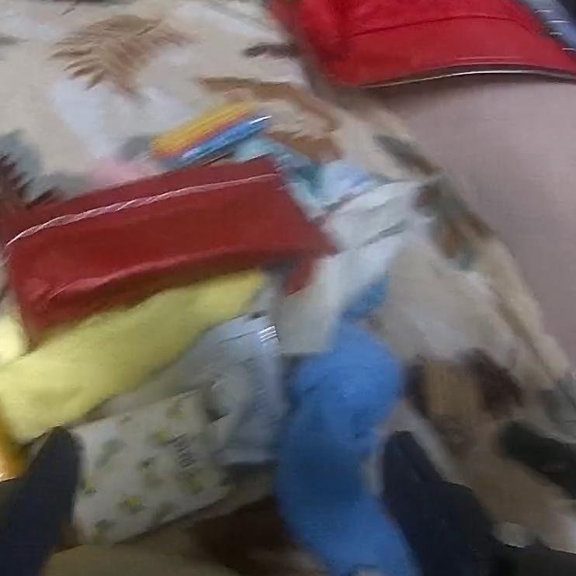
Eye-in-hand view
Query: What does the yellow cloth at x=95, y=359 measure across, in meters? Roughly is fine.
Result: Roughly 0.03 m.
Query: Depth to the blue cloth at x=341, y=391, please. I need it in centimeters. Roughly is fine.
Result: It's about 23 cm away.
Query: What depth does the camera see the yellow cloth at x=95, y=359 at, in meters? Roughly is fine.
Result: 0.21 m, roughly.
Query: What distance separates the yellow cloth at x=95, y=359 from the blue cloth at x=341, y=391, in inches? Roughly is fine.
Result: Just about 5 in.
